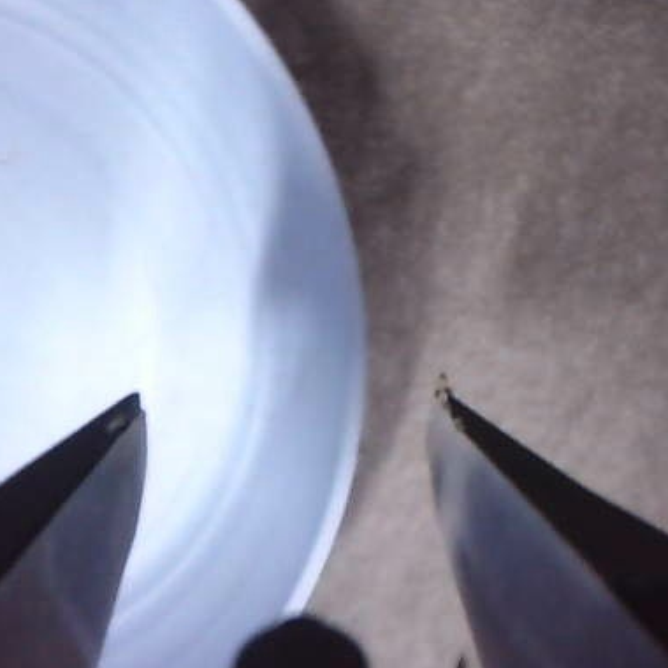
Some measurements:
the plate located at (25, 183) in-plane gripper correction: Left by 54 mm, up by 28 mm.
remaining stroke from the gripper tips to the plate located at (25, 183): 43 mm.
